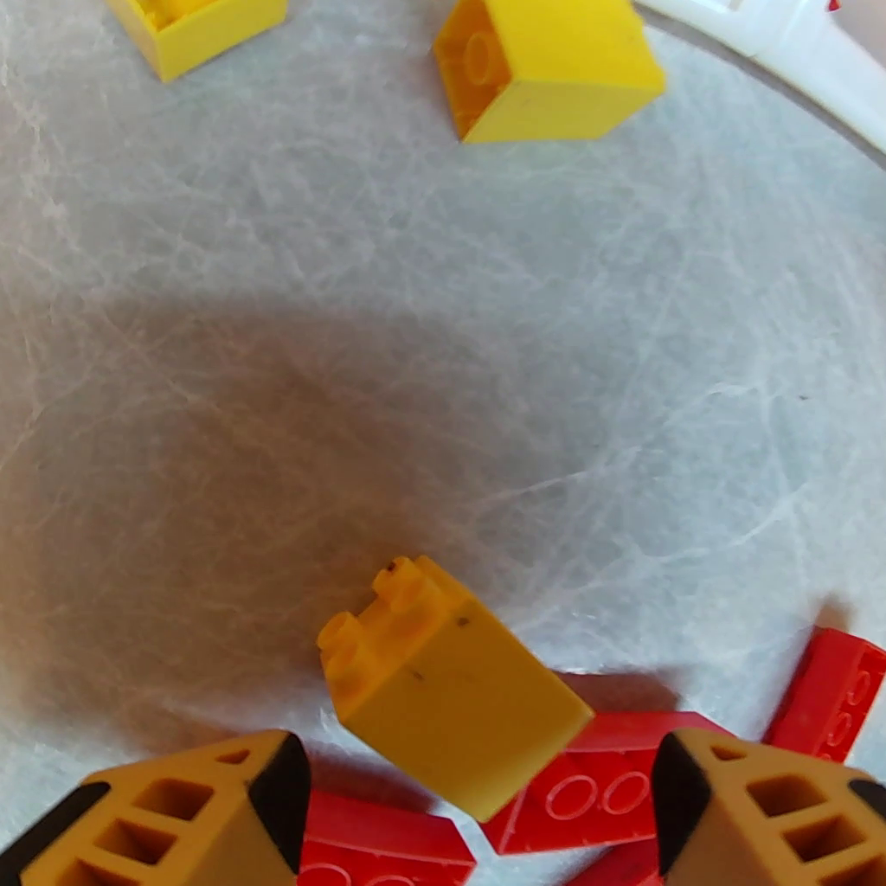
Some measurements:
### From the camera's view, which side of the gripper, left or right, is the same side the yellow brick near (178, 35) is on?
Left.

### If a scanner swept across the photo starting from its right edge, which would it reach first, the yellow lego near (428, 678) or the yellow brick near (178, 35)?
The yellow lego.

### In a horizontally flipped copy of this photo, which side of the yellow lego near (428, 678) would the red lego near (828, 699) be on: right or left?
Left.

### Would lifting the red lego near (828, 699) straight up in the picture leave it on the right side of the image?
Yes.

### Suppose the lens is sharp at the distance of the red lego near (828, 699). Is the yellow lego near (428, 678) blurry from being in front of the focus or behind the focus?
In front of the focus.

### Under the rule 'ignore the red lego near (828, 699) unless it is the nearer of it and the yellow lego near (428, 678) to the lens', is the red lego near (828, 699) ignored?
Yes.

